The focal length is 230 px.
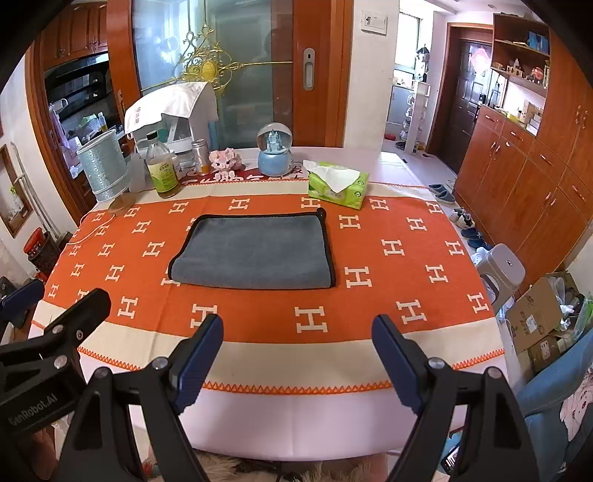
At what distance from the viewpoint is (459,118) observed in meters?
2.006

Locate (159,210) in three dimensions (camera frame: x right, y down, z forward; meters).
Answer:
(-0.379, -0.123, 0.532)

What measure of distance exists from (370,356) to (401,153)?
2.993 metres

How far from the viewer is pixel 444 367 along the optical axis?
0.072 m

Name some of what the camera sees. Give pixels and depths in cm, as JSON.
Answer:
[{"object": "bottle", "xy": [161, 167], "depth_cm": 49.4}, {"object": "green tissue pack", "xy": [338, 183], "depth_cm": 48.2}]

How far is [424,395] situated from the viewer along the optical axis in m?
0.063

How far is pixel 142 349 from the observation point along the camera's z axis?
291 mm

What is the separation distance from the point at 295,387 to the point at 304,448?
91mm

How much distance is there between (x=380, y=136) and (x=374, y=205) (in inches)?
16.60

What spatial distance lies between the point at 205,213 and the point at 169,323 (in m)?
0.285

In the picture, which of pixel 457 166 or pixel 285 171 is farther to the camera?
pixel 457 166

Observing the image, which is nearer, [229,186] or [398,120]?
[229,186]

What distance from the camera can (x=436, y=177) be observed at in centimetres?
218.2

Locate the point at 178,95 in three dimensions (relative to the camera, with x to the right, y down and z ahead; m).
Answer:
(-0.361, -0.485, 0.489)

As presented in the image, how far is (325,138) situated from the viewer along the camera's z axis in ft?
2.539

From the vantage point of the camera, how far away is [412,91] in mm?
2276

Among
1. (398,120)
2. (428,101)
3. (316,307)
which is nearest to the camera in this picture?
(316,307)

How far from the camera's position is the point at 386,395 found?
0.848 feet
